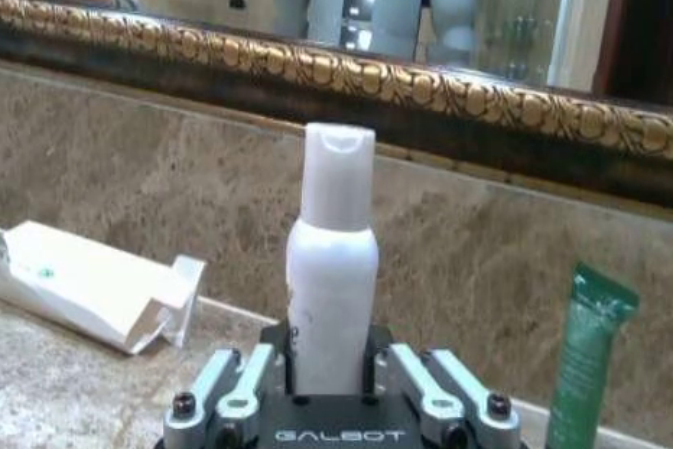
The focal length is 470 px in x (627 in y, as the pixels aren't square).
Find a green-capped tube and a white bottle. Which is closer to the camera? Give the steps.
Green-capped tube: at (585, 380), depth ~ 26.8 cm
White bottle: at (330, 269), depth ~ 17.7 cm
Depths: 17.7 < 26.8
Closer to the camera: white bottle
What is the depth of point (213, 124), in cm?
41.3
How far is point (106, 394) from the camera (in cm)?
27.4
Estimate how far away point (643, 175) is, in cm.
33.1
